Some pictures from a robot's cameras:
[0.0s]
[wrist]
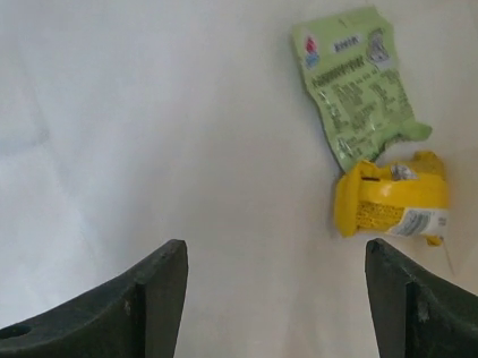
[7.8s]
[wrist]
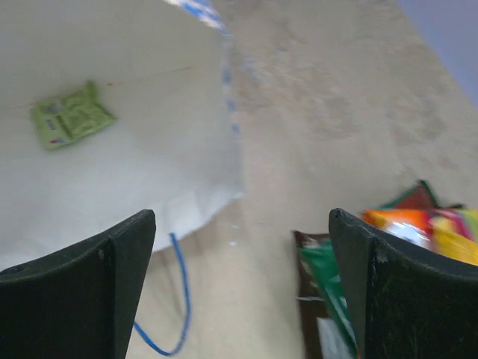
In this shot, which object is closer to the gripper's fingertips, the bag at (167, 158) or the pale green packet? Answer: bag
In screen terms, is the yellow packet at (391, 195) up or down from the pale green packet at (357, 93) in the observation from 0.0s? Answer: down
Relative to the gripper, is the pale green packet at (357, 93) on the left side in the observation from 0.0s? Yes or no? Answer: No
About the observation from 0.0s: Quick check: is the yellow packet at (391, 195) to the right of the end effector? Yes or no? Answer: Yes
